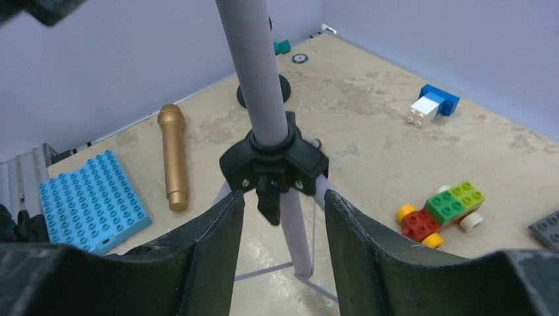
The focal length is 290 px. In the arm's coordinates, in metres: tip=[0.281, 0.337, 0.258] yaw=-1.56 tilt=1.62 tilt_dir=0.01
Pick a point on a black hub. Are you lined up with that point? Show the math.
Black hub: pixel (273, 164)
Going straight down, the gripper lands: below the image
Offset right in the image ≈ -0.003 m
Offset up in the image ≈ 0.023 m
Image right, in the arm's axes = (cos(yaw), sin(yaw)) = (cos(-1.56), sin(-1.56)) = (0.011, -1.000)
Image up, in the arm's axes = (-sin(yaw), cos(yaw)) = (1.000, 0.011)
Move = offset right × image right + offset up × image up = -0.003 × (0.011, -1.000) + 0.023 × (1.000, 0.011) = (0.023, 0.003) m
Target = tip + move = (0.281, 0.337) + (0.023, 0.003) = (0.304, 0.340) m
Distance to move = √(0.023² + 0.003²) = 0.023 m
Lined up (within 0.02 m)? 0.023 ≥ 0.02, so no
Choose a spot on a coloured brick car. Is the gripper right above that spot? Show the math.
Coloured brick car: pixel (443, 214)
Going straight down, the gripper lands: below the image
Offset right in the image ≈ 0.171 m
Offset up in the image ≈ 0.114 m
Image right, in the arm's axes = (cos(yaw), sin(yaw)) = (cos(-1.56), sin(-1.56)) = (0.011, -1.000)
Image up, in the arm's axes = (-sin(yaw), cos(yaw)) = (1.000, 0.011)
Move = offset right × image right + offset up × image up = 0.171 × (0.011, -1.000) + 0.114 × (1.000, 0.011) = (0.116, -0.170) m
Target = tip + move = (0.281, 0.337) + (0.116, -0.170) = (0.397, 0.167) m
Distance to move = √(0.116² + (-0.170)²) = 0.206 m
Lined up (within 0.02 m)? 0.206 ≥ 0.02, so no
